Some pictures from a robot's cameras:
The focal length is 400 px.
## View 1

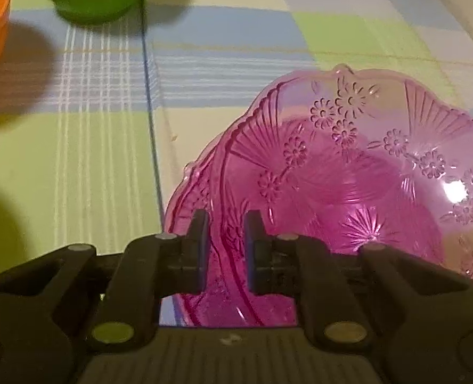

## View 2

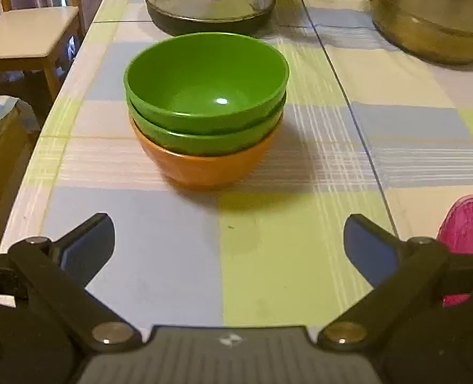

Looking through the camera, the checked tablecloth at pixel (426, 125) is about 486 millimetres away.
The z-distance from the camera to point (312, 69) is 558 millimetres.
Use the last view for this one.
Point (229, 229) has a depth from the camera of 381 millimetres.
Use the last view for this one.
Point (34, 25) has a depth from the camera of 1283 millimetres.
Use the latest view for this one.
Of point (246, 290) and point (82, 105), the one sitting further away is point (82, 105).
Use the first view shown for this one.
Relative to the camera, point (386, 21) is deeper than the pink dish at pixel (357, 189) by 225 millimetres.
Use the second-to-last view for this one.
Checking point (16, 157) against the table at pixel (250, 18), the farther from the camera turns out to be the table at pixel (250, 18).
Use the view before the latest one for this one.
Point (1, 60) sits 314 millimetres from the camera.
